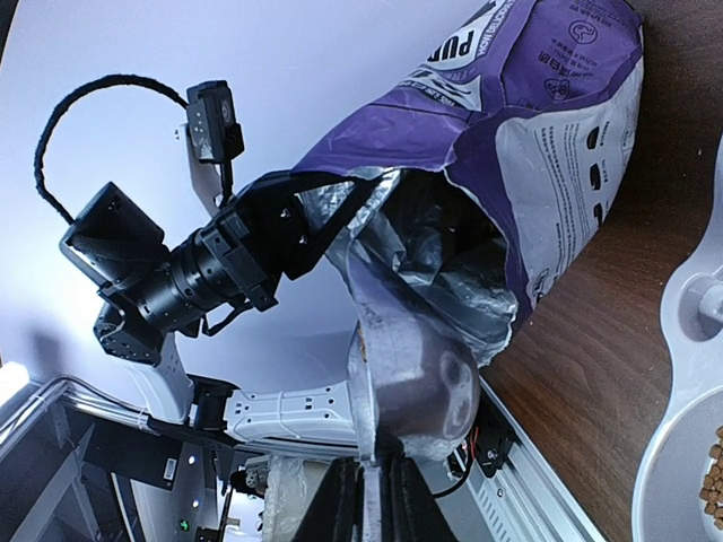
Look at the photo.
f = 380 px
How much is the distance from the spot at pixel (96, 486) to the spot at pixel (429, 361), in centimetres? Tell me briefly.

Just about 512.3 cm.

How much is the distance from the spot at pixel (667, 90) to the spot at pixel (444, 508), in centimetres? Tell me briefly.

Just about 56.2 cm.

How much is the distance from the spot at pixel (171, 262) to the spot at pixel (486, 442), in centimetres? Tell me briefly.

Just about 37.8 cm.

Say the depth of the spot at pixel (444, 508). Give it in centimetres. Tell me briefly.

Depth: 47.0 cm.

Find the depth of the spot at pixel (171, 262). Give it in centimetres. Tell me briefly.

25.1 cm from the camera.

